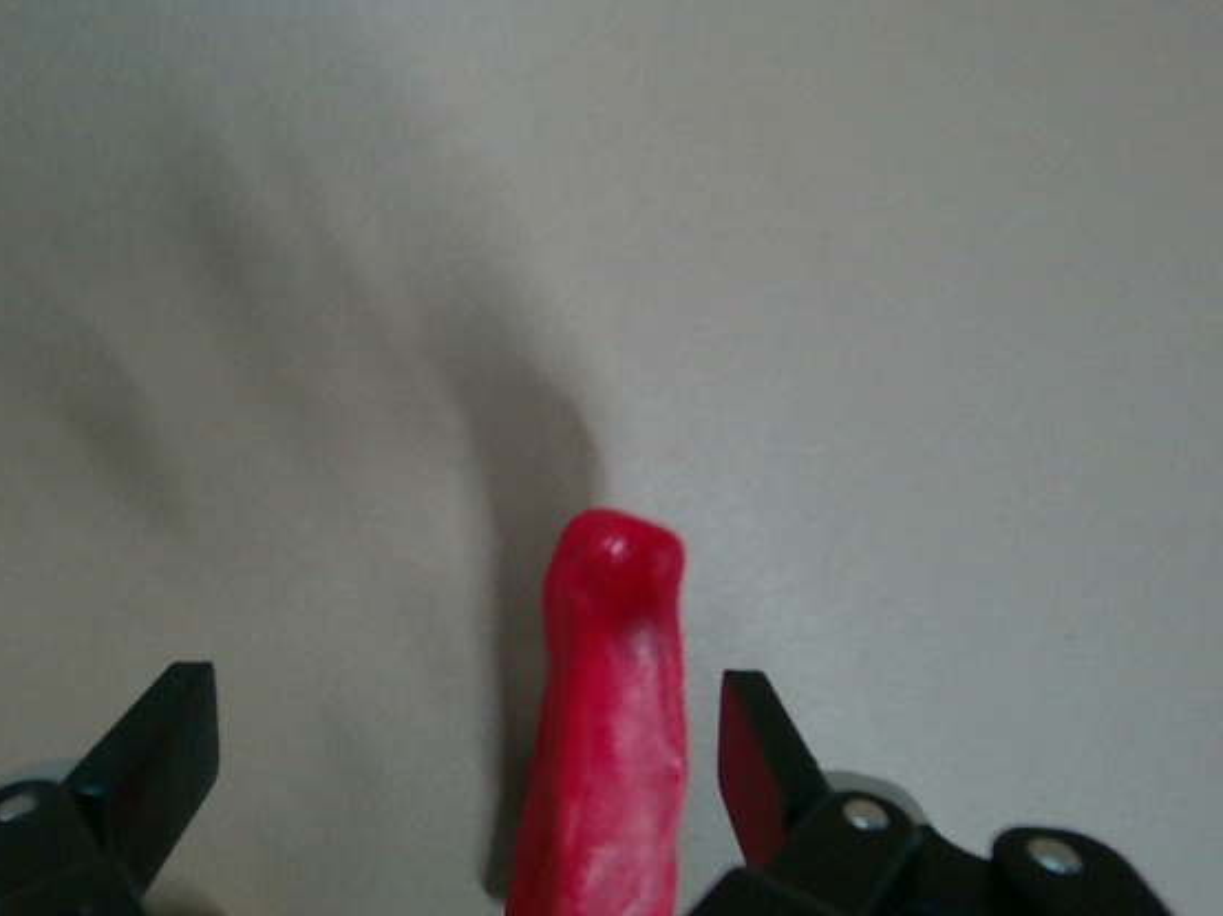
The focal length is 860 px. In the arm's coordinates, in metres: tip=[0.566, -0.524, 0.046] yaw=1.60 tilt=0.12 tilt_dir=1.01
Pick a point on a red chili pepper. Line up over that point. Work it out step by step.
Red chili pepper: at (597, 837)
Where the gripper would land: (461, 616)
Gap right in the picture ≈ 0.027 m
Gap up in the picture ≈ -0.036 m
Picture right, in the arm's axes = (cos(yaw), sin(yaw)) = (cos(1.60), sin(1.60)) = (-0.029, 1.000)
Picture up, in the arm's axes = (-sin(yaw), cos(yaw)) = (-1.000, -0.029)
Move = gap right × picture right + gap up × picture up = 0.027 × (-0.029, 1.000) + (-0.036) × (-1.000, -0.029) = (0.035, 0.028) m
Goal = tip + move = (0.566, -0.524) + (0.035, 0.028) = (0.601, -0.496) m
Distance to move = √(0.035² + 0.028²) = 0.045 m
Already lined up (within 0.02 m)? 0.045 ≥ 0.02, so no
